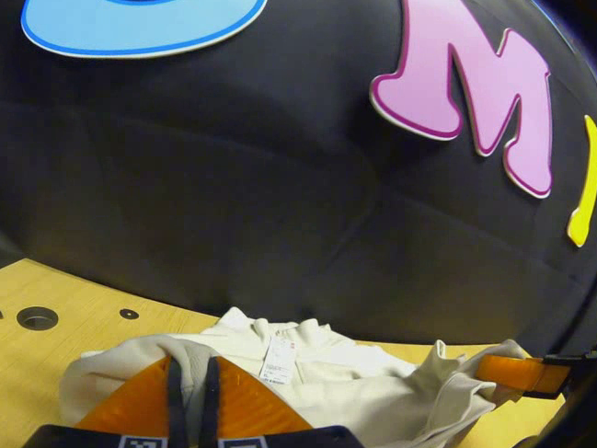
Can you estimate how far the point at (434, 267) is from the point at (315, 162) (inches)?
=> Best guess: 8.5in.
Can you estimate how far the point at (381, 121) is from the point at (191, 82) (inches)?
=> Best guess: 7.3in.
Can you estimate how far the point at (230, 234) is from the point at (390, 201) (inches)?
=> Best guess: 7.1in.
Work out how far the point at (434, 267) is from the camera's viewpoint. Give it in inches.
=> Its depth is about 13.8in.
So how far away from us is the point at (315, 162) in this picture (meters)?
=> I'd say 0.283m.
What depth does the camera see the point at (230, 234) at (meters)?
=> About 0.313m.
